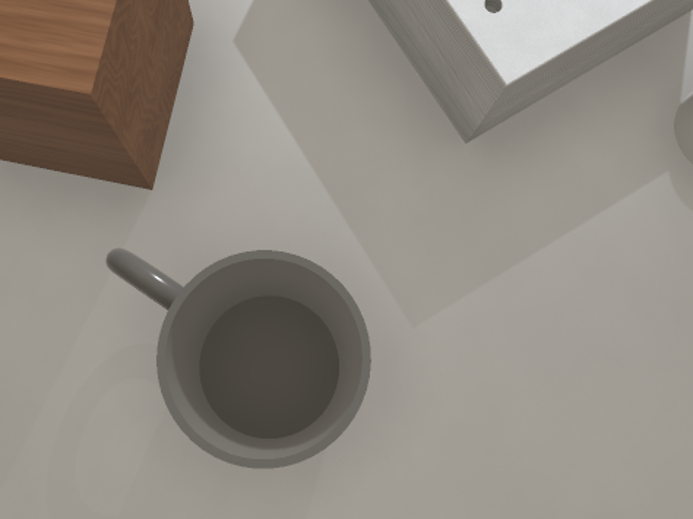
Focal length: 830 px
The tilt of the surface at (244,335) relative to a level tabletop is 0°.
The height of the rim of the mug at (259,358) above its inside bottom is 91 millimeters.
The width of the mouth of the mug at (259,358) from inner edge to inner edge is 67 millimeters.
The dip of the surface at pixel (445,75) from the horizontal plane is 90°.
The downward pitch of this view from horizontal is 80°.
